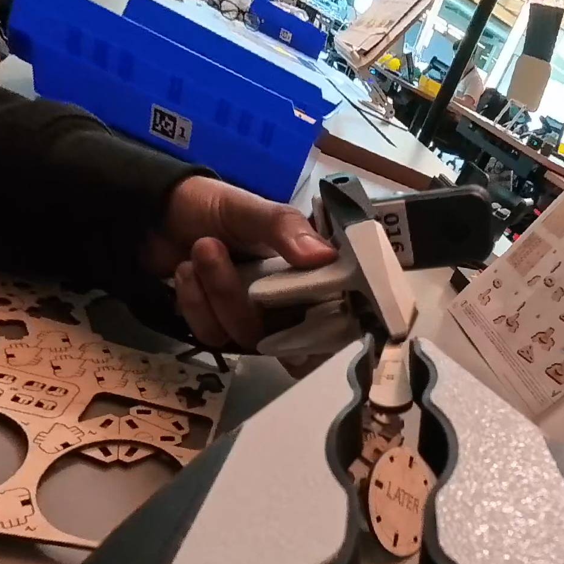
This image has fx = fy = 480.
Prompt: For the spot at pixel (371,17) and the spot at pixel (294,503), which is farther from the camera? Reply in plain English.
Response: the spot at pixel (371,17)

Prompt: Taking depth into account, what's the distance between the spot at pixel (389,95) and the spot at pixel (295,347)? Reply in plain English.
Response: It's about 4.76 metres.

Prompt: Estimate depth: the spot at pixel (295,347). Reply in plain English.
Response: Somewhere near 0.20 metres.

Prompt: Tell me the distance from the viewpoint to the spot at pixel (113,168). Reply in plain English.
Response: It's 0.29 metres away.

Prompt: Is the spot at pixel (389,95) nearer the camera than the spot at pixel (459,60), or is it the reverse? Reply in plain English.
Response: I'd say the spot at pixel (459,60).

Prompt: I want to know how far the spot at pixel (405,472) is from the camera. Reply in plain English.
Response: I'd say 0.22 metres.

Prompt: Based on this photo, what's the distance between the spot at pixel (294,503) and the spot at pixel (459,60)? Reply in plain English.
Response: ~1.88 metres

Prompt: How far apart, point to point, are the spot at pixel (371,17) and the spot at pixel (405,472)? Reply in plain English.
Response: Around 1.43 metres, point to point.

